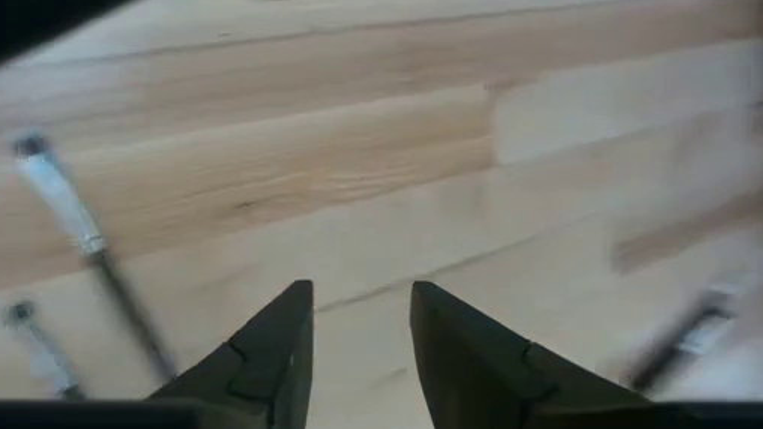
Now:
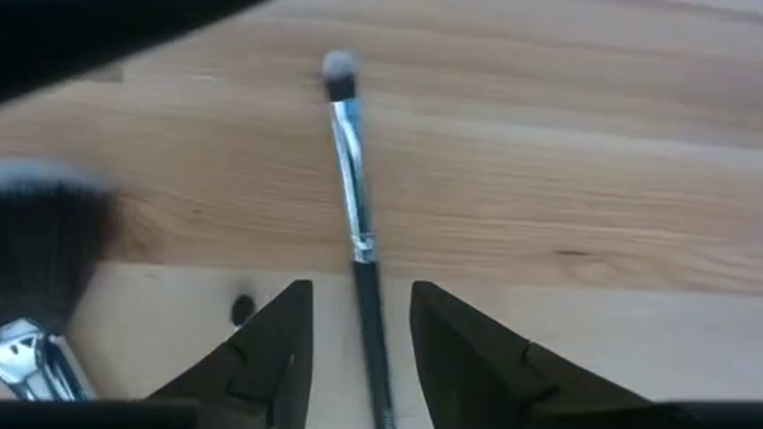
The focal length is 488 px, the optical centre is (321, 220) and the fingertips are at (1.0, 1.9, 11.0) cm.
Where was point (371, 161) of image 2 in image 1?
[77, 188]
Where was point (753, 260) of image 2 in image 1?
[367, 173]
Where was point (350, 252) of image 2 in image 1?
[82, 252]
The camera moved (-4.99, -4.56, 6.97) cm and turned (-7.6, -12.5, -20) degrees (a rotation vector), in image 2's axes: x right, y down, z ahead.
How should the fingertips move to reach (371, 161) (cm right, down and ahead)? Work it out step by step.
Match in image 1: (77, 188)
Lens distortion: small
With the camera's turn undone = (77, 188) rotated by (7.6, 12.5, 20) degrees = (227, 68)
Parallax in x = 227 - 371 = -144 px
Pixels from centre = 227 - 321 = -94 px
Depth = (focal length × move right - pixels from centre × move ahead) / parallax = (488 × (-4.99) - (-94) × 6.97) / (-144) = (-2435.12 - (-655.18)) / (-144) = -1779.94 / (-144) = 12.4 cm
Right of the camera = (x - centre x) × depth / focal length = (371 - 321) × 12.4 / 488 = 1.3 cm
Down from the camera = (y - centre y) × depth / focal length = (161 - 220) × 12.4 / 488 = -1.5 cm
Offset = (right, down, depth) - fingertips = (1.3, -1.5, 12.4) - (1.0, 1.9, 11.0) = (0.3, -3.4, 1.4) cm
Would the fingertips close on that exact spot? no
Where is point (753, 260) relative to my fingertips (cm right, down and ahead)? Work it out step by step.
Match in image 1: (367, 173)
Lens distortion: small
With the camera's turn undone = (367, 173) rotated by (7.6, 12.5, 20) degrees = (505, 143)
Parallax in x = 505 - 753 = -248 px
Pixels from centre = 505 - 321 = 184 px
Depth = (focal length × move right - pixels from centre × move ahead) / parallax = (488 × (-4.99) - 184 × 6.97) / (-248) = (-2435.12 - 1282.48) / (-248) = -3717.6 / (-248) = 15.0 cm
Right of the camera ≈ 13.5 cm
Down from the camera ≈ 1.2 cm
Offset = (right, down, depth) - fingertips = (13.5, 1.2, 15.0) - (1.0, 1.9, 11.0) = (12.5, -0.7, 4.0) cm
Would the fingertips close on that exact spot? no
